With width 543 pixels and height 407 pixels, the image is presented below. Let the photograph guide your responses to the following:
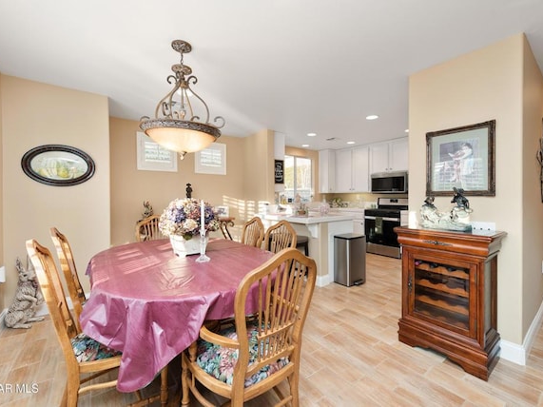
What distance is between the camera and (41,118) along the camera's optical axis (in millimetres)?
2808

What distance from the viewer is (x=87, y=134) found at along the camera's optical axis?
303 centimetres

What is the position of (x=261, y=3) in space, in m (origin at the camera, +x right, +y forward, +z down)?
(-0.06, 1.66, -1.27)

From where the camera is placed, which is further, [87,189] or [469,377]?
[87,189]

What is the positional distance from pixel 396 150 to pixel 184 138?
478 centimetres

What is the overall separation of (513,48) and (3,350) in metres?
4.67

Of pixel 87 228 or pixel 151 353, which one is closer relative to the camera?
pixel 151 353

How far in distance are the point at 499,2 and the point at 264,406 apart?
9.49 feet

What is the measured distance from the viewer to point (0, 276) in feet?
8.21

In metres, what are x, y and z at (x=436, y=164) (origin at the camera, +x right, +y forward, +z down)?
(1.49, 2.34, -0.36)

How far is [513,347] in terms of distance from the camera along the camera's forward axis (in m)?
1.95

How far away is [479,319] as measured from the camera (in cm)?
181

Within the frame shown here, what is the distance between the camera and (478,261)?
179cm

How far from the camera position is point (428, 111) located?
2.40 metres

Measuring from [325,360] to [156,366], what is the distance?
1308 mm

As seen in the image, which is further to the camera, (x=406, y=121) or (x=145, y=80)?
(x=406, y=121)

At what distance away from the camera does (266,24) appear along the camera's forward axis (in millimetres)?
1858

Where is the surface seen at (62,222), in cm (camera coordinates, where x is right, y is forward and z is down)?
(-231, 292, 20)

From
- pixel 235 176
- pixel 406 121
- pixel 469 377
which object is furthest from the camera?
pixel 235 176

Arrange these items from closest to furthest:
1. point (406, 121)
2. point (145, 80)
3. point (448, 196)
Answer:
point (448, 196)
point (145, 80)
point (406, 121)

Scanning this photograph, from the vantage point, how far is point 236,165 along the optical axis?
524 cm

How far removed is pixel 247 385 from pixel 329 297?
2228mm

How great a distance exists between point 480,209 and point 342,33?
1.78m
